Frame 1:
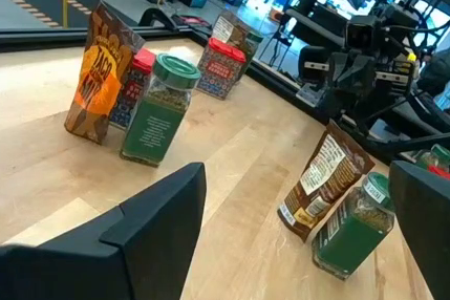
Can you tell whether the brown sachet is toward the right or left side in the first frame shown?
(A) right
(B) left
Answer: A
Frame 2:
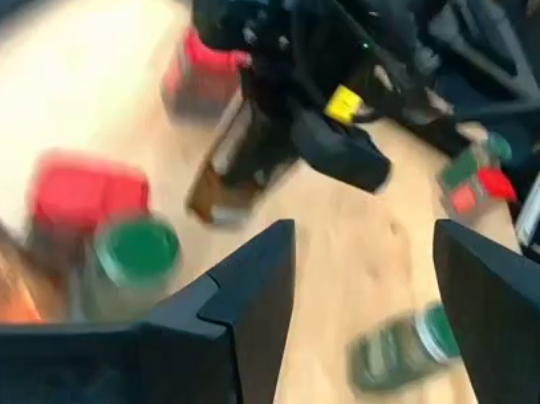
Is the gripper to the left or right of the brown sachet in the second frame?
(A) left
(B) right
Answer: B
